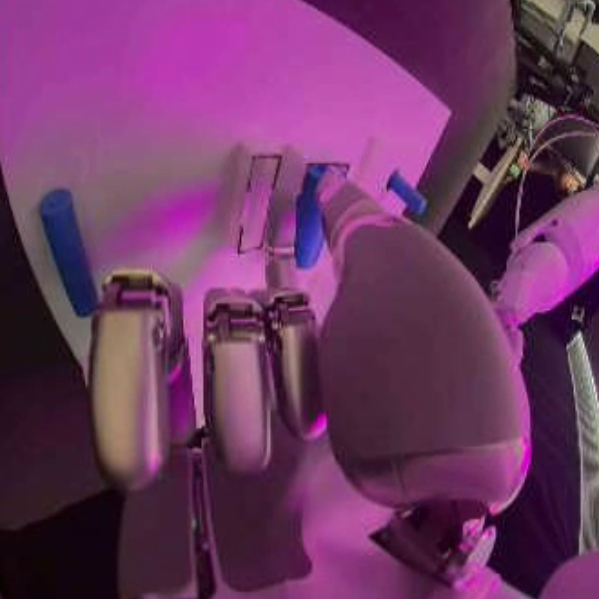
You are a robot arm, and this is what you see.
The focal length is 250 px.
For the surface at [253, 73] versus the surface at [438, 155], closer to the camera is the surface at [253, 73].
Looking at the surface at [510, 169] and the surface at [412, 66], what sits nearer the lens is the surface at [412, 66].
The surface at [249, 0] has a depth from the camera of 7.1cm.
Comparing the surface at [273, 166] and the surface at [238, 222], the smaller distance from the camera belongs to the surface at [273, 166].
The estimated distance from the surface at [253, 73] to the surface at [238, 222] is 7.5cm.
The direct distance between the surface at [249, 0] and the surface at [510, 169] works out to 179.8cm.
